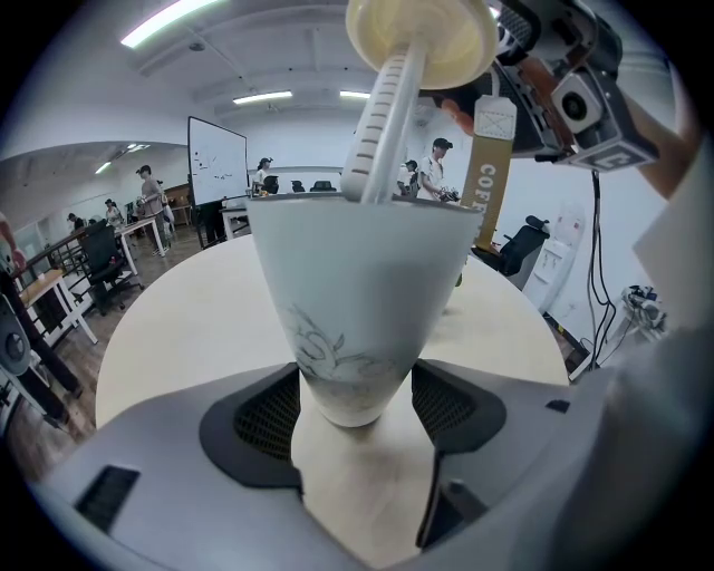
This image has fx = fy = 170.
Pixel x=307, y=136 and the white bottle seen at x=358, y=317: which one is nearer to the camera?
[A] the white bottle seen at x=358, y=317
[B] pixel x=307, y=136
A
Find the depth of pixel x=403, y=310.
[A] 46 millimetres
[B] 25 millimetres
A
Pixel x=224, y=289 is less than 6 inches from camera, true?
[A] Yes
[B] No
B
